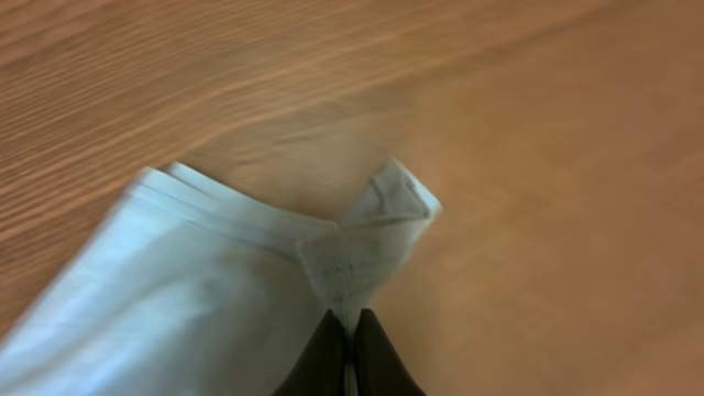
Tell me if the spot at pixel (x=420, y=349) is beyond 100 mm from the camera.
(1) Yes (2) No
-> 1
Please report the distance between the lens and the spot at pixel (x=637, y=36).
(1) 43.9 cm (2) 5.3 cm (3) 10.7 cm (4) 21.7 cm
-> 4
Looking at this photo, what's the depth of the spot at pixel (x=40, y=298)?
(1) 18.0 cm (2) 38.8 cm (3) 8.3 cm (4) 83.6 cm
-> 1
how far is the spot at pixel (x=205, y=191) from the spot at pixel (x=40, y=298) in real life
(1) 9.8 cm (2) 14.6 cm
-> 1
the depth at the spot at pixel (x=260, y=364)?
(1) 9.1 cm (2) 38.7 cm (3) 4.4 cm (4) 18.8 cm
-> 4
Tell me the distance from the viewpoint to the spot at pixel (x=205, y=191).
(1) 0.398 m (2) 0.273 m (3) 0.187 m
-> 3
